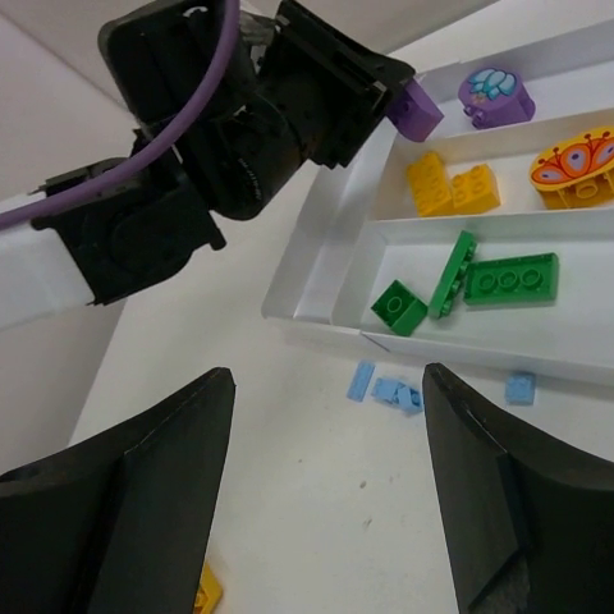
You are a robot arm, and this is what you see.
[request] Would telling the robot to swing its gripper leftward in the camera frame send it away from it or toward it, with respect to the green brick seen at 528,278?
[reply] away from it
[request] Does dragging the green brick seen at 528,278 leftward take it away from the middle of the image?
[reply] no
